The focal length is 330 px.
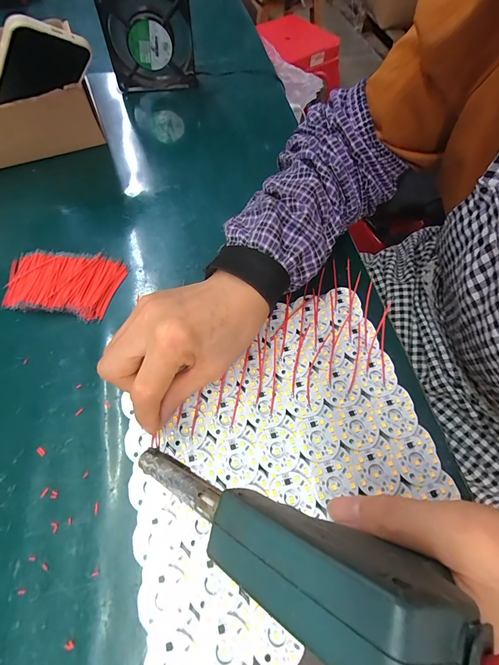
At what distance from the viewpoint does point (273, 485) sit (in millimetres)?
239

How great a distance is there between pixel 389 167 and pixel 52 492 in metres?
0.398

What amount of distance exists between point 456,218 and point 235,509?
0.264 m

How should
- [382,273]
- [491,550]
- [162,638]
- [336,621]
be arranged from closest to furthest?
1. [336,621]
2. [491,550]
3. [162,638]
4. [382,273]

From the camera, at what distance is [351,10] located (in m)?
1.785

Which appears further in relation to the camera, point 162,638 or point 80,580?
point 80,580

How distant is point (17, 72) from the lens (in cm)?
29.6

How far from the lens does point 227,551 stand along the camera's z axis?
0.457ft

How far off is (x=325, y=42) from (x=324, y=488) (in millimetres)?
1692

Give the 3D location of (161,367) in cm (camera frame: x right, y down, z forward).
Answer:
(-5.4, 2.0, 19.7)

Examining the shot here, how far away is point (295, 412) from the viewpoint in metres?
0.259

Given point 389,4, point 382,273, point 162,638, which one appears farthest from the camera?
point 389,4

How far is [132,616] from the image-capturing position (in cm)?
22.4

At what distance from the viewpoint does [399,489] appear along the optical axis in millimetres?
242

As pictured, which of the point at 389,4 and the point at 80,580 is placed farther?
the point at 389,4

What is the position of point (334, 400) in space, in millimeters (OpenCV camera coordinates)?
(65, 51, 263)

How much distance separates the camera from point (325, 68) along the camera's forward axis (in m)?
1.029

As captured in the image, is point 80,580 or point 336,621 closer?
point 336,621

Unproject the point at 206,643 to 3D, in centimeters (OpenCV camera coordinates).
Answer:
(-2.6, 17.8, 20.6)

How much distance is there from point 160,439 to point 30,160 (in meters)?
0.399

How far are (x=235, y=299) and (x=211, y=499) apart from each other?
0.393 feet

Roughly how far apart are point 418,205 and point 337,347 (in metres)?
0.432

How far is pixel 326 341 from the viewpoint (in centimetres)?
28.3
